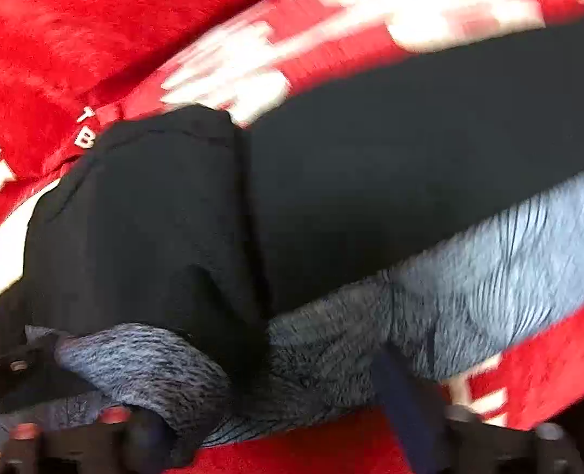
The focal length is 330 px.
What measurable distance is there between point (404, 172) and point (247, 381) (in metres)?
0.127

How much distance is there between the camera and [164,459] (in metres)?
0.070

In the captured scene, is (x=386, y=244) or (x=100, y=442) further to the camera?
(x=386, y=244)

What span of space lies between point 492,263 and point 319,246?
81 mm

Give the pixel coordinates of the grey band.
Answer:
(538,263)

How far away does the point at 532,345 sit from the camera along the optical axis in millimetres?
120

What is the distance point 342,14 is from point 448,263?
26.2cm

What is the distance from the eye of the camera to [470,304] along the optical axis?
13.2cm

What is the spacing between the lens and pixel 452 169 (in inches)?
5.49

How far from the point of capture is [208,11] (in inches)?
14.40

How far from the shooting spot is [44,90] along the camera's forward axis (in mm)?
403

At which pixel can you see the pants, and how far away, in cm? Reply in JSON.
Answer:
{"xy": [403, 155], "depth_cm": 14.9}

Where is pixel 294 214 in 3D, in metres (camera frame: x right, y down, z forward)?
(0.001, -0.011, 0.163)

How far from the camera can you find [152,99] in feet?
1.219

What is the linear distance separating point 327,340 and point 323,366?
12 mm

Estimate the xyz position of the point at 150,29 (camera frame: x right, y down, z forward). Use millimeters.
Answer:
(-194, -296, 370)

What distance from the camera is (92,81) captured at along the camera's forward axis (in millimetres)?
413

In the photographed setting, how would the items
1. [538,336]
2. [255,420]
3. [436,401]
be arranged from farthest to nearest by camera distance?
[255,420] → [538,336] → [436,401]

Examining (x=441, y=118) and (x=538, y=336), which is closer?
(x=538, y=336)
